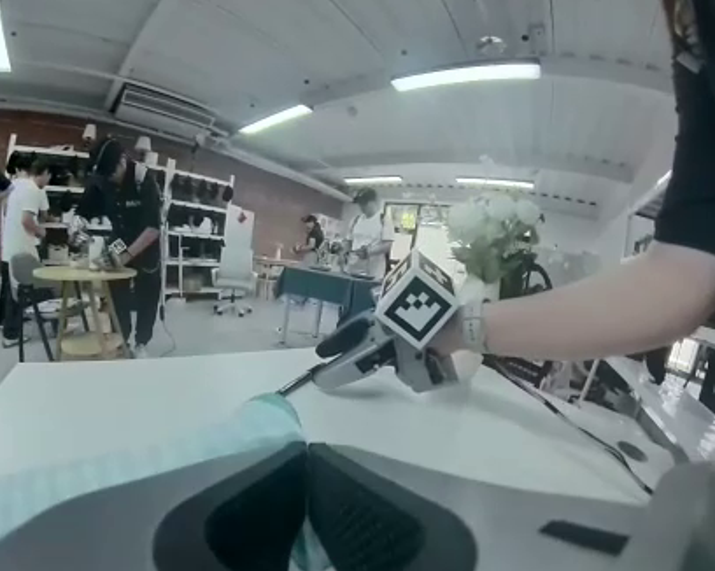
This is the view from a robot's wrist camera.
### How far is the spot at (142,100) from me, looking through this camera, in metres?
2.297

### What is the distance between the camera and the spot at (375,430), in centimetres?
26.5

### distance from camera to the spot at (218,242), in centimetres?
370.0

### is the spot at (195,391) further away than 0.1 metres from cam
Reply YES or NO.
YES

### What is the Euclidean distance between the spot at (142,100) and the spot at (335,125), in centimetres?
263.1

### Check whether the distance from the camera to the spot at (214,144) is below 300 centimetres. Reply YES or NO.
NO

